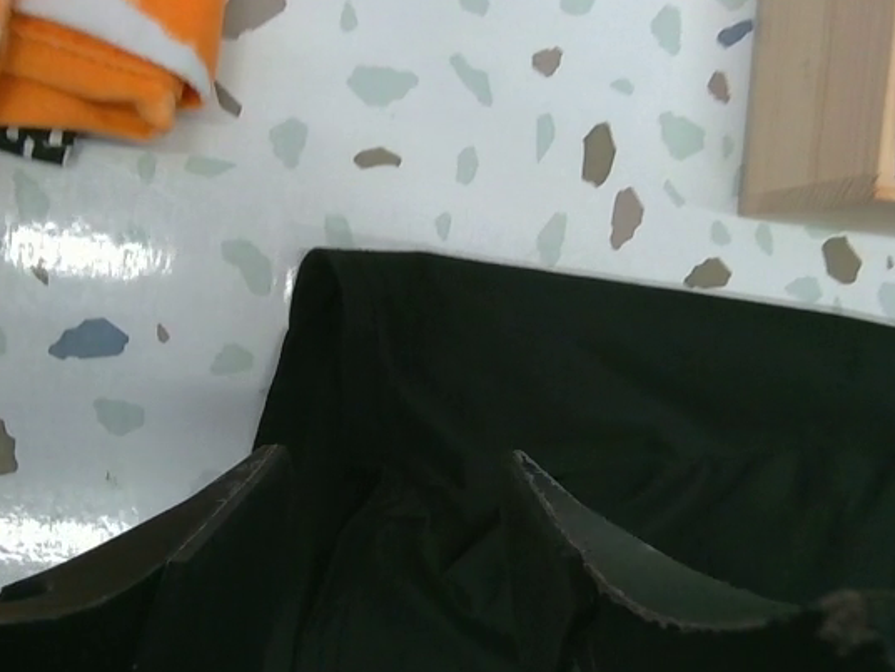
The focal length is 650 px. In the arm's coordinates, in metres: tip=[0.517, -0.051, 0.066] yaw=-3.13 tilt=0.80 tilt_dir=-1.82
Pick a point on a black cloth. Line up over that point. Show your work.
Black cloth: pixel (762, 445)
Where the gripper would land: (356, 422)
Error right in the image ≈ 0.152 m
Error up in the image ≈ -0.016 m
Image right, in the arm's axes = (cos(yaw), sin(yaw)) = (cos(-3.13), sin(-3.13)) = (-1.000, -0.012)
Image up, in the arm's axes = (-sin(yaw), cos(yaw)) = (0.012, -1.000)
Move = error right * image right + error up * image up = 0.152 * (-1.000, -0.012) + (-0.016) * (0.012, -1.000) = (-0.152, 0.014) m
New position = tip + move = (0.517, -0.051) + (-0.152, 0.014) = (0.365, -0.037) m
Length of the move = sqrt((-0.152)^2 + 0.014^2) = 0.153 m
Lined up to begin with (within 0.02 m)? 0.153 >= 0.02, so no
